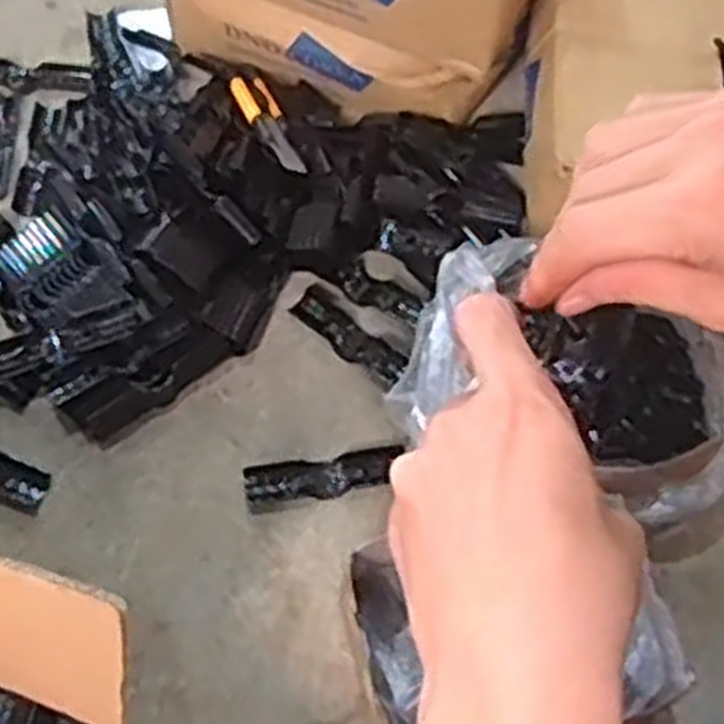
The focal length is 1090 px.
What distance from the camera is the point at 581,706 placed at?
305 mm

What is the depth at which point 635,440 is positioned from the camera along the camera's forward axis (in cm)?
85.8

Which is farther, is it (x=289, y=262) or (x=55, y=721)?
(x=289, y=262)

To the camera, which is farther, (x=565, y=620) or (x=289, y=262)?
(x=289, y=262)

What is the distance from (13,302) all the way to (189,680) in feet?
1.144

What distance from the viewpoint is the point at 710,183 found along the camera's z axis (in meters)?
0.335

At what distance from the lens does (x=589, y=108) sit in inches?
34.58

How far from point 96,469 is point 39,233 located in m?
0.223

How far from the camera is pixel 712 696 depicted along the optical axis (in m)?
0.809

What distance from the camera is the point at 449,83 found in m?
0.970

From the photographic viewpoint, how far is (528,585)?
0.326m

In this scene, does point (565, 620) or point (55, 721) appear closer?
point (565, 620)

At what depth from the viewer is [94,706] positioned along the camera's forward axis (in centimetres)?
64.1

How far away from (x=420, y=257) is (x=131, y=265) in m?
0.249

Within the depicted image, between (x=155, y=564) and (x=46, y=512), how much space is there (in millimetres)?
95

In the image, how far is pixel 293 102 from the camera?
3.478 ft

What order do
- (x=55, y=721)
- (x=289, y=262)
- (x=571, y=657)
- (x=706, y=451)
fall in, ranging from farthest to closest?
(x=289, y=262), (x=706, y=451), (x=55, y=721), (x=571, y=657)

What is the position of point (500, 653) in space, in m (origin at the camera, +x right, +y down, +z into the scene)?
(0.039, 0.083, 0.318)

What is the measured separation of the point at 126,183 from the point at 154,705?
43.9 centimetres

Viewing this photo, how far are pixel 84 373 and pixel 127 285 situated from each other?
3.39 inches

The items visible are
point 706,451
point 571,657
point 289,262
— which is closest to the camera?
point 571,657

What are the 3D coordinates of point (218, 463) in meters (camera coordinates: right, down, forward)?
(-0.117, 0.081, 0.877)

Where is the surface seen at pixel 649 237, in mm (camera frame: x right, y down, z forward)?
(92, -40, 351)
